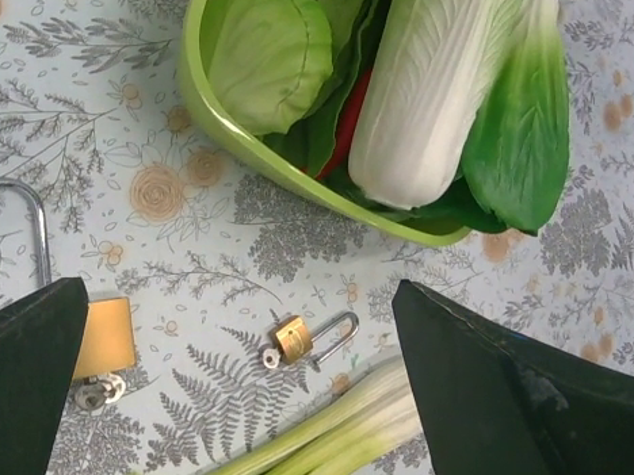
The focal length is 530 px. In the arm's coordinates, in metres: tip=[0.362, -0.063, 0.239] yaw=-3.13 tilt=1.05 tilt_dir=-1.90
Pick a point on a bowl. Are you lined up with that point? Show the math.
Bowl: pixel (435, 230)
Going straight down, the gripper lands at: (70, 280)
Offset right in the picture ≈ 0.248 m
Offset up in the picture ≈ 0.038 m
Picture right, in the arm's axes = (cos(yaw), sin(yaw)) = (cos(-3.13), sin(-3.13)) = (-1.000, -0.012)
Picture up, in the arm's axes = (-sin(yaw), cos(yaw)) = (0.012, -1.000)
Move = offset right · picture right + offset up · picture up = 0.248 · (-1.000, -0.012) + 0.038 · (0.012, -1.000) = (-0.248, -0.041) m
Goal = tip + move = (0.362, -0.063) + (-0.248, -0.041) = (0.114, -0.104) m
Length of the move = √((-0.248)² + (-0.041)²) = 0.251 m
Lined up (within 0.02 m)? 0.251 ≥ 0.02, so no
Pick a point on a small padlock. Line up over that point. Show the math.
Small padlock: pixel (293, 341)
Going straight down, the gripper lands at: (70, 280)
Offset right in the picture ≈ 0.164 m
Offset up in the picture ≈ -0.047 m
Picture right, in the arm's axes = (cos(yaw), sin(yaw)) = (cos(-3.13), sin(-3.13)) = (-1.000, -0.012)
Picture up, in the arm's axes = (-sin(yaw), cos(yaw)) = (0.012, -1.000)
Move = offset right · picture right + offset up · picture up = 0.164 · (-1.000, -0.012) + (-0.047) · (0.012, -1.000) = (-0.165, 0.045) m
Goal = tip + move = (0.362, -0.063) + (-0.165, 0.045) = (0.197, -0.018) m
Length of the move = √((-0.165)² + 0.045²) = 0.171 m
Lined up before the move (within 0.02 m)? 0.171 ≥ 0.02, so no
